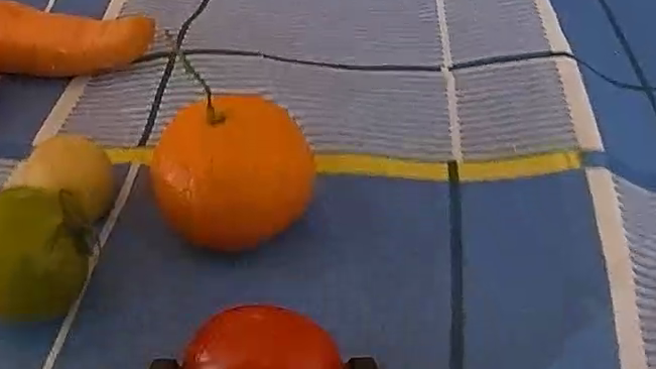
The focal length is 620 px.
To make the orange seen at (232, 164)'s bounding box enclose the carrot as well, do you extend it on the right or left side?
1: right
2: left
2: left
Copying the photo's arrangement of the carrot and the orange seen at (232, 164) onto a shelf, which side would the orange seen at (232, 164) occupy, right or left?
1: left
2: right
2: right
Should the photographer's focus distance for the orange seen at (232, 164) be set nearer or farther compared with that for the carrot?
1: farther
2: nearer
2: nearer
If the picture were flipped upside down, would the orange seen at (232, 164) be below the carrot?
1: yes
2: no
2: no
